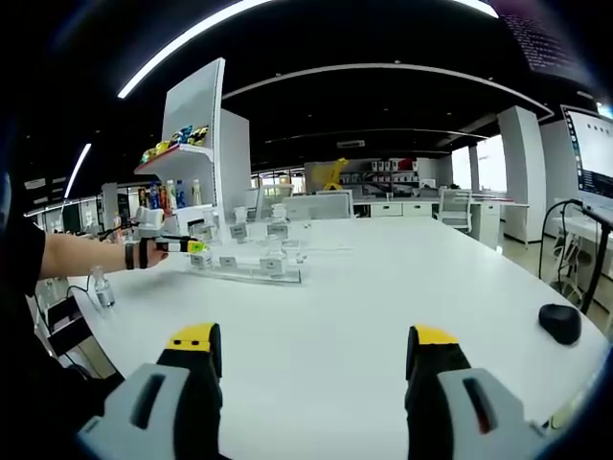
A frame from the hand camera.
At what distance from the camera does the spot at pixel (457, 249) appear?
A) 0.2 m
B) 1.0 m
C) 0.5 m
C
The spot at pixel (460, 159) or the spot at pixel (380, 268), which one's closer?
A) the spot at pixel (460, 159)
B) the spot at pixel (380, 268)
B
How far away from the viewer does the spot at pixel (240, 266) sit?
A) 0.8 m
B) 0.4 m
B
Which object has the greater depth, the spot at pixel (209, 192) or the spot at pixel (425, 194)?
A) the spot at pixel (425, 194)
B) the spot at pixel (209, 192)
A
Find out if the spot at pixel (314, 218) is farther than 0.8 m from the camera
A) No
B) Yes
B
